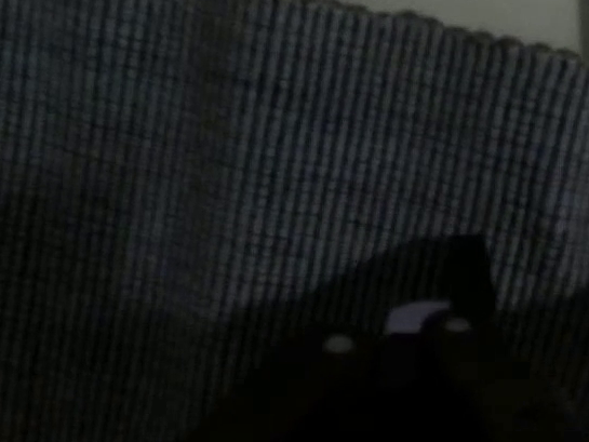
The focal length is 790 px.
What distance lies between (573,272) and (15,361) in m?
0.132

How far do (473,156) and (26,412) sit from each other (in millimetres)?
124

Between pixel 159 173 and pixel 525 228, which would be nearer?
pixel 525 228

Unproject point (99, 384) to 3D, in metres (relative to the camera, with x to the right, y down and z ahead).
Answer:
(-0.045, 0.039, 0.201)

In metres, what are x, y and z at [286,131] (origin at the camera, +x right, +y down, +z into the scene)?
(-0.001, -0.019, 0.172)

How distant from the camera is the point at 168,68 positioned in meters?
0.182

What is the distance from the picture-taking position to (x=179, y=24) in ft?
0.586

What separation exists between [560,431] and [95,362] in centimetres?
13.5

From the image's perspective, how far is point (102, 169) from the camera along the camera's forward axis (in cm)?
18.9

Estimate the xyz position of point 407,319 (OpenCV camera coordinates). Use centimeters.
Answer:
(2.4, 2.1, 16.8)

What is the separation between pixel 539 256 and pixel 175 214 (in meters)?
0.082

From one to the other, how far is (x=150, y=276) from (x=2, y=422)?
0.175 ft

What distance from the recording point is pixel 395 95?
0.170 meters

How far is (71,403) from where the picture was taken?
203 mm

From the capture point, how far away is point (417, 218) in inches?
6.79

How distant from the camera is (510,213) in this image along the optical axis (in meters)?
0.166

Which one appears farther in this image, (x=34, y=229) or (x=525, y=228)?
(x=34, y=229)

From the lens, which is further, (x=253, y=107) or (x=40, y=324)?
(x=40, y=324)

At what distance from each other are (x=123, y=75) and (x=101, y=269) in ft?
0.149

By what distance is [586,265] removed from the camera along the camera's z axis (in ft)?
0.537

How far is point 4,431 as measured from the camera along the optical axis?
0.685 feet
